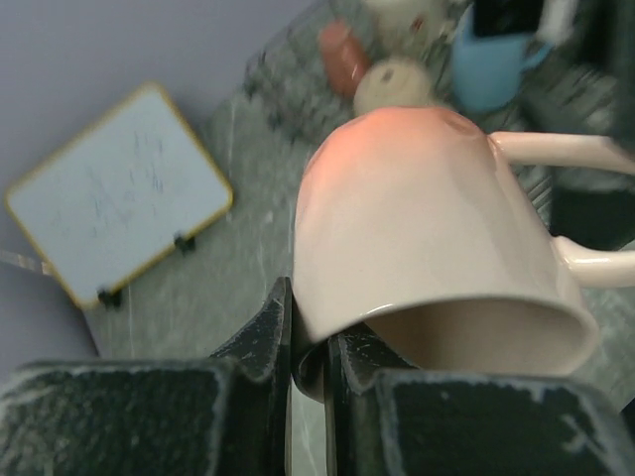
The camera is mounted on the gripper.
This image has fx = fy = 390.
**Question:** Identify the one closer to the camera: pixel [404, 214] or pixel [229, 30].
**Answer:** Going with pixel [404, 214].

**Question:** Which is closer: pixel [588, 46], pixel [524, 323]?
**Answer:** Pixel [524, 323], by the look of it.

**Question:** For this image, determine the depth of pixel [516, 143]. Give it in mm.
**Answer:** Pixel [516, 143] sits about 128 millimeters away.

